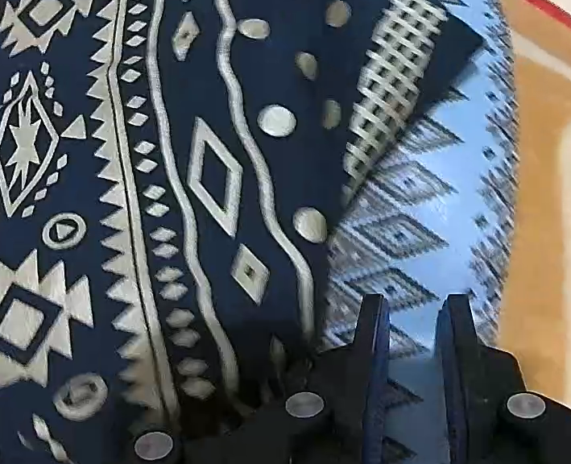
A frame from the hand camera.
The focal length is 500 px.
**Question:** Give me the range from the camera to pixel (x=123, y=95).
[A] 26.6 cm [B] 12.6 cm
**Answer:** B

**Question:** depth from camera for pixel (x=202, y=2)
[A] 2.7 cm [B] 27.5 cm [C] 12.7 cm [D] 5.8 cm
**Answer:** C

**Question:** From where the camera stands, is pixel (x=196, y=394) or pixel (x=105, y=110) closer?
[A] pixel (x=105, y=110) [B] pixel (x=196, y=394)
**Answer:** B

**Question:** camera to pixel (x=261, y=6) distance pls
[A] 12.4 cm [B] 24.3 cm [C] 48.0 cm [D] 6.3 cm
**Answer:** A

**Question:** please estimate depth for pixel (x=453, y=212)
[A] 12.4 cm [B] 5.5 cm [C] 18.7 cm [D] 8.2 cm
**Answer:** A

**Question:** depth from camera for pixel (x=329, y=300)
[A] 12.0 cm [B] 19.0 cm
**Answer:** A

